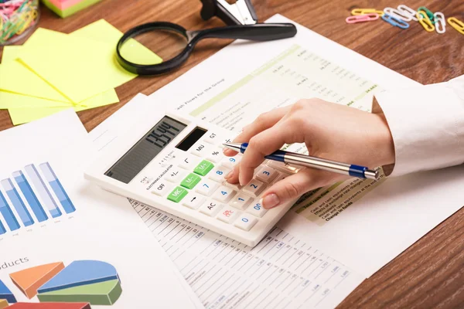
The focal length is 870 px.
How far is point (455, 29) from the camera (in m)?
0.900
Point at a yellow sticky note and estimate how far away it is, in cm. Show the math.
Location: (73, 64)
Edges: (24, 47), (132, 78)
Span in the image = sqrt((132 - 24)^2 + (78 - 47)^2) = 112 px
Physical span ≈ 11.5 cm
Depth = focal length * physical span / span in the image = 870 * 11.5 / 112 = 89.3 cm
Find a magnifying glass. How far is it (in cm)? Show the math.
Location: (184, 43)
Edges: (116, 54), (294, 25)
Span in the image = sqrt((294 - 116)^2 + (54 - 25)^2) = 180 px
Physical span ≈ 18.6 cm
Depth = focal length * physical span / span in the image = 870 * 18.6 / 180 = 89.9 cm
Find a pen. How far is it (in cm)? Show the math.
Location: (312, 161)
Edges: (224, 144), (377, 175)
Span in the image = sqrt((377 - 224)^2 + (175 - 144)^2) = 156 px
Physical span ≈ 12.7 cm
Depth = focal length * physical span / span in the image = 870 * 12.7 / 156 = 70.8 cm
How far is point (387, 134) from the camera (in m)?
0.739
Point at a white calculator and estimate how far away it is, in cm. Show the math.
Location: (190, 177)
Edges: (108, 146), (284, 212)
Span in the image = sqrt((284 - 108)^2 + (212 - 146)^2) = 188 px
Physical span ≈ 16.3 cm
Depth = focal length * physical span / span in the image = 870 * 16.3 / 188 = 75.4 cm
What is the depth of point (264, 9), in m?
0.945
